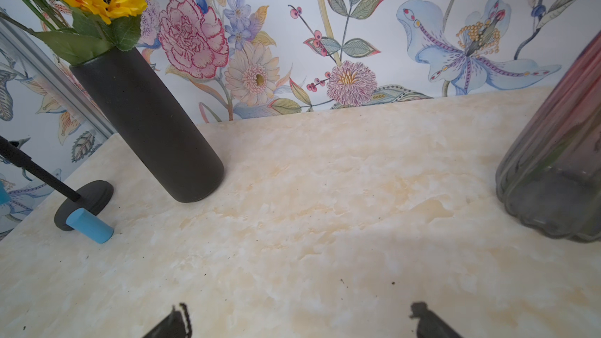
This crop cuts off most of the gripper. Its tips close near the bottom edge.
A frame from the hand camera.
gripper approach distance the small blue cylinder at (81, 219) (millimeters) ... 246
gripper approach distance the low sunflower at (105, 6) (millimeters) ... 190
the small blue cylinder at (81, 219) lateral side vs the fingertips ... left
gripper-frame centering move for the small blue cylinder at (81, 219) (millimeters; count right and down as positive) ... [-343, 109]
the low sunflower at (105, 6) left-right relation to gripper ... left
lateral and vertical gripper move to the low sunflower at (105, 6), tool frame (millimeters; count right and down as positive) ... [-175, -133]
